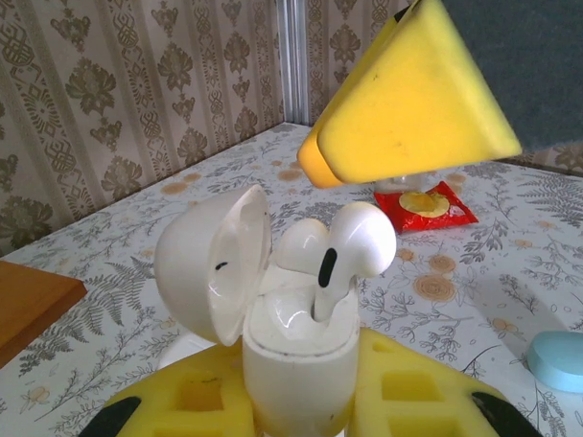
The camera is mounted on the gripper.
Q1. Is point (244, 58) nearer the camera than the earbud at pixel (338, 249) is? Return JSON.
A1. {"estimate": false}

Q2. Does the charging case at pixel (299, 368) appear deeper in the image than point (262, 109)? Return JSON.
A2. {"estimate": false}

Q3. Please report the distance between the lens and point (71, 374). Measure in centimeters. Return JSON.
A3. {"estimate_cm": 30.8}

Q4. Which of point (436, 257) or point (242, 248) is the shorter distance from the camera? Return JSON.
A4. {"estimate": "point (242, 248)"}

